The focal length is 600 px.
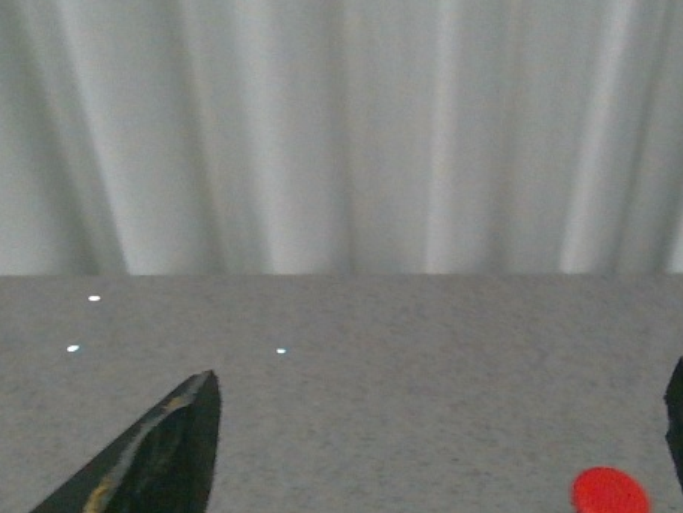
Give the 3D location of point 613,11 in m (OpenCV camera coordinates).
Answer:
(0.231, -0.208, 0.491)

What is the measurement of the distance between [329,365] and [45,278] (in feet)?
1.164

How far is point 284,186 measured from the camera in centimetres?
58.3

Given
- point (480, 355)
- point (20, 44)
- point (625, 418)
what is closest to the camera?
point (625, 418)

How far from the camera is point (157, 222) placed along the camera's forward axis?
61.5 centimetres

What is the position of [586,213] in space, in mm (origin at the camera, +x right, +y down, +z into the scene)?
(243, -43, 578)

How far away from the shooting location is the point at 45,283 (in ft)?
2.164

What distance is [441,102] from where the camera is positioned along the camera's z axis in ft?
1.757

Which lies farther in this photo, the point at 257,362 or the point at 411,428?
the point at 257,362

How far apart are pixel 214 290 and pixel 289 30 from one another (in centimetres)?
27.1

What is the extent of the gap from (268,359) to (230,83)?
0.252 meters

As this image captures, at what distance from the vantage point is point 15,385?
511 mm

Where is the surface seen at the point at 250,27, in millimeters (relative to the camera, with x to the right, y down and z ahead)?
(-78, -195, 516)

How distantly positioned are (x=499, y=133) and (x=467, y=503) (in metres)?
0.333

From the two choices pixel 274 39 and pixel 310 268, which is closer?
pixel 274 39

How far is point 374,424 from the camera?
0.448 meters

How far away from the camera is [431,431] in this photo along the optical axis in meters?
0.436

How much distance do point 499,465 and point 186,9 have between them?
45.3 cm

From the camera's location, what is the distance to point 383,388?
48.1 centimetres

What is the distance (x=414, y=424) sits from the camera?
445 mm

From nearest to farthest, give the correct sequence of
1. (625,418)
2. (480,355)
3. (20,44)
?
(625,418), (480,355), (20,44)

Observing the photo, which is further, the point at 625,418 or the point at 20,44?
the point at 20,44

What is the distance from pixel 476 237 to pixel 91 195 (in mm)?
396
